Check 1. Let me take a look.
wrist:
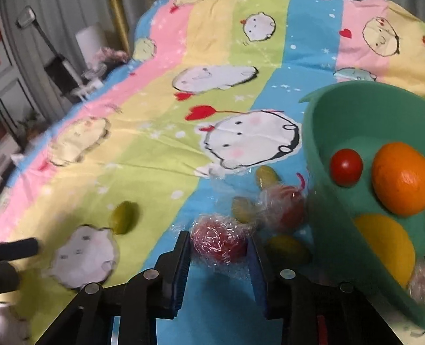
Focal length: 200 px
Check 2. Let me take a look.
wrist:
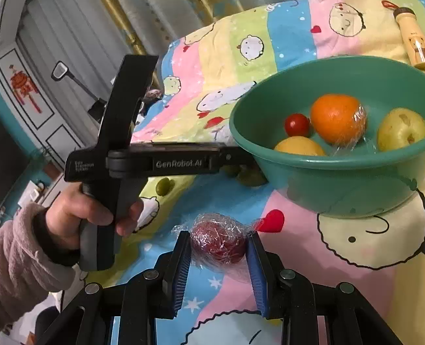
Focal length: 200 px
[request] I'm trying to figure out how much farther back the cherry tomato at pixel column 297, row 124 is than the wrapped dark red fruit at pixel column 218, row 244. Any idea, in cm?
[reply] About 10.9 centimeters.
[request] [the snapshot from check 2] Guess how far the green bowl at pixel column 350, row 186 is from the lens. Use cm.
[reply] About 9.4 centimeters.
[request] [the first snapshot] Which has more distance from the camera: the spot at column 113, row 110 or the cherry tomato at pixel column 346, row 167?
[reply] The spot at column 113, row 110.
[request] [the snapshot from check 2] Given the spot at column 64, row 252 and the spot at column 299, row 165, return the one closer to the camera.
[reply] The spot at column 299, row 165.
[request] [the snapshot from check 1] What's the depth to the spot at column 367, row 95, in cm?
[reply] About 13.1 centimeters.
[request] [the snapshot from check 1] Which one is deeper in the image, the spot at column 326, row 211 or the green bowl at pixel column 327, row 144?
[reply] The green bowl at pixel column 327, row 144.
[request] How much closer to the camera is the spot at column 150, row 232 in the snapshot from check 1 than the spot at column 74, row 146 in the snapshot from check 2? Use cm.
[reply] 194.2 centimeters.
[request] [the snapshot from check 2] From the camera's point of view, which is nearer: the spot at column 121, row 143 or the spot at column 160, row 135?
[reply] The spot at column 121, row 143.
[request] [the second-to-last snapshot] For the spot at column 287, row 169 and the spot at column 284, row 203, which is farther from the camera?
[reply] The spot at column 287, row 169.
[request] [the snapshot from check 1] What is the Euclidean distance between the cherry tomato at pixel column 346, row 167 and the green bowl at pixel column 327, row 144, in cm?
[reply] About 2.4 centimeters.
